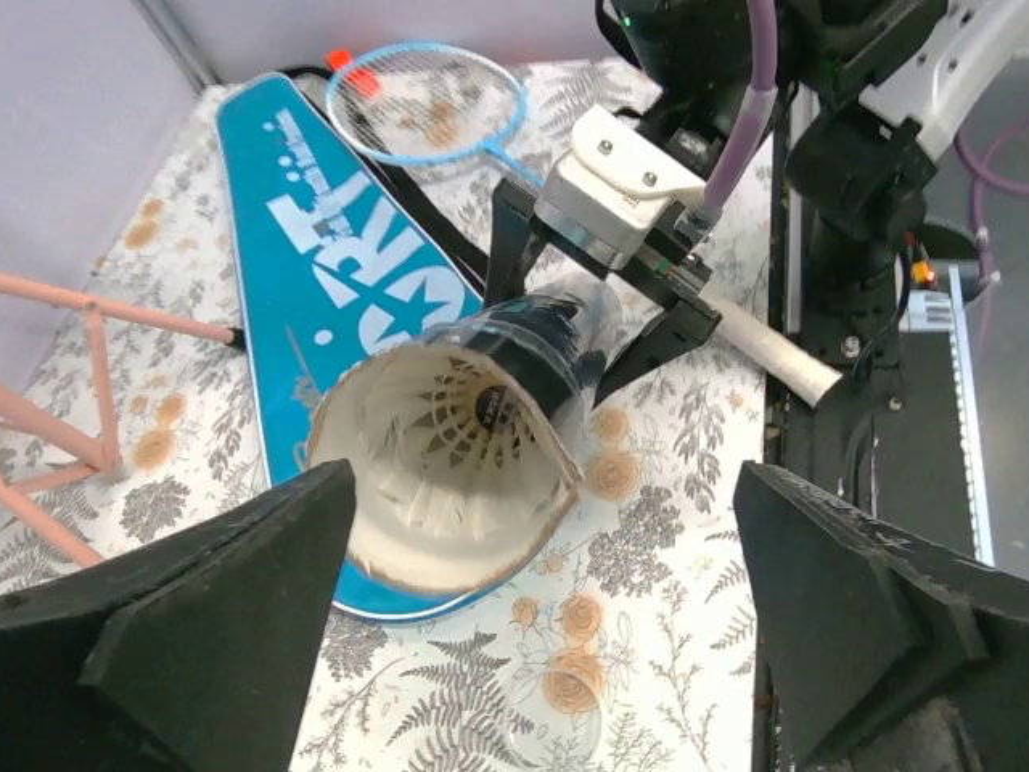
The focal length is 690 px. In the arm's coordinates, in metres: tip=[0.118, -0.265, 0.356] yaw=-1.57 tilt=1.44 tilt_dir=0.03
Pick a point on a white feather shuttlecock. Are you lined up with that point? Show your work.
White feather shuttlecock: at (467, 431)
Going straight down, the gripper lands at: (561, 517)
Gap right in the image ≈ -0.028 m
Gap up in the image ≈ 0.031 m
Image right, in the arm's axes = (cos(yaw), sin(yaw)) = (cos(-1.57), sin(-1.57)) = (0.001, -1.000)
Image up, in the arm's axes = (-sin(yaw), cos(yaw)) = (1.000, 0.001)
Move = gap right × image right + gap up × image up = -0.028 × (0.001, -1.000) + 0.031 × (1.000, 0.001) = (0.031, 0.028) m
New position = tip + move = (0.118, -0.265) + (0.031, 0.028) = (0.149, -0.237) m
Length of the move = √(0.031² + 0.028²) = 0.042 m
Lined up (within 0.02 m)? 0.042 ≥ 0.02, so no
